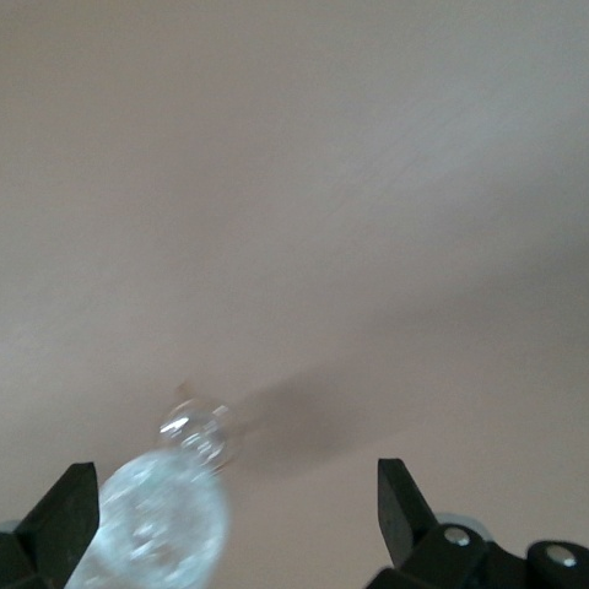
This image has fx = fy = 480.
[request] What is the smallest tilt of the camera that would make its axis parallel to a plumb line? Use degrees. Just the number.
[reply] 3
